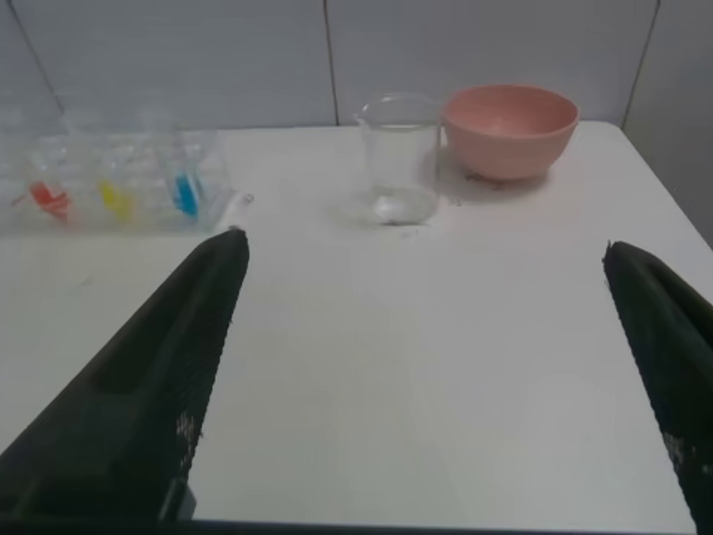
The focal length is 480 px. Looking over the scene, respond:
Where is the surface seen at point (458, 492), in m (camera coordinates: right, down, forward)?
(0.061, 0.134, 0.282)

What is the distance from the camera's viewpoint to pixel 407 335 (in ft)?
1.245

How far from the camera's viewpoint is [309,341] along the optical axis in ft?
1.263

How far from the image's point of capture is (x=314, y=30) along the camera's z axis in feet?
2.024

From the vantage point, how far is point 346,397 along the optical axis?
13.41 inches

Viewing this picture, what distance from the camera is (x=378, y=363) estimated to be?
36.1cm

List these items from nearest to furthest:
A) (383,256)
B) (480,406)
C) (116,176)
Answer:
1. (480,406)
2. (383,256)
3. (116,176)

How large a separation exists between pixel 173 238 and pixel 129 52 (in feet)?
1.032

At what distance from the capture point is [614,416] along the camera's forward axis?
30.8 centimetres

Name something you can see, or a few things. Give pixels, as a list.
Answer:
- beaker (400, 158)

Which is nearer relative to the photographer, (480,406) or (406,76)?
(480,406)

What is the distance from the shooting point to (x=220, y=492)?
0.297 meters

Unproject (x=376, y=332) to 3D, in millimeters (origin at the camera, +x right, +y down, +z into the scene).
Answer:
(17, 52, 385)

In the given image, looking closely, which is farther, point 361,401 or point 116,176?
point 116,176

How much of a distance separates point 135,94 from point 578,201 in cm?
60.2

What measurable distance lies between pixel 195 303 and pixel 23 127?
2.660 ft

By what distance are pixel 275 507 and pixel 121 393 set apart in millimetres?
243

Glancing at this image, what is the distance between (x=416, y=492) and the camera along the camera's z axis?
28.4 cm
